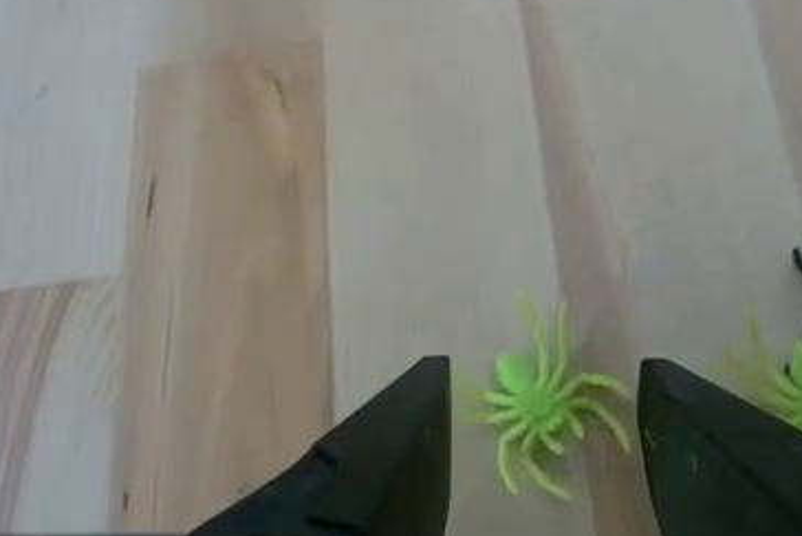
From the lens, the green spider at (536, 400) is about 12.3 centimeters away.
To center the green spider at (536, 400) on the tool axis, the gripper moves 0.1 centimeters to the left and 0.9 centimeters down.
